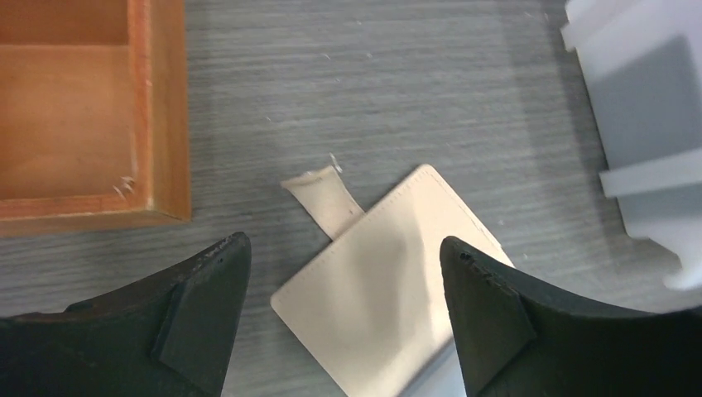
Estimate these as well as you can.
how far do I still have to push forward to be even with the orange-brown compartment tray near (x=170, y=124)
Answer in cm. Roughly is fine.
Answer:
3 cm
Would the gripper have to move left or right to meet the white bin near (x=646, y=124)?
Answer:
right
Please estimate how far the white bin near (x=646, y=124) lies ahead of the gripper tips along its pointing axis. Answer in cm. Roughly is fine.
Answer:
6 cm
In which lateral direction, left or right, does the orange-brown compartment tray near (x=170, y=124) sit relative to the gripper?
Answer:
left
